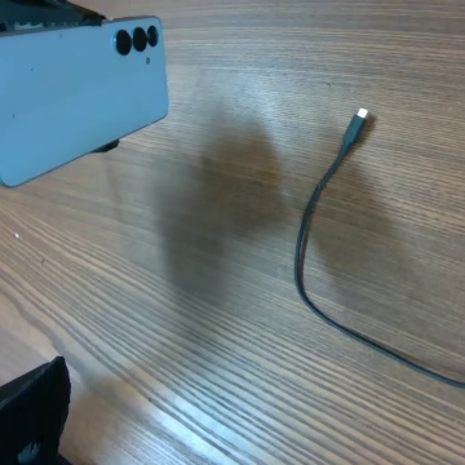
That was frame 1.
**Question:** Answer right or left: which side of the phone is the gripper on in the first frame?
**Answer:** right

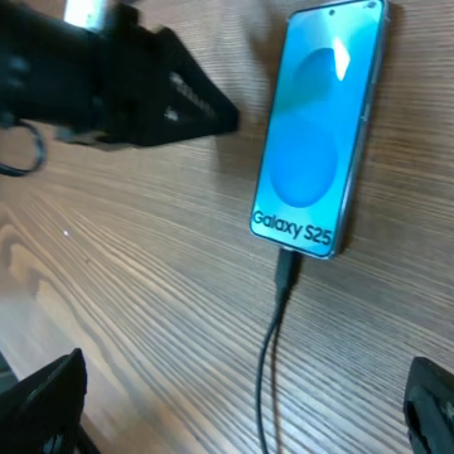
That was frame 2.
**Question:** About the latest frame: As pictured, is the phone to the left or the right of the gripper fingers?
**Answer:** right

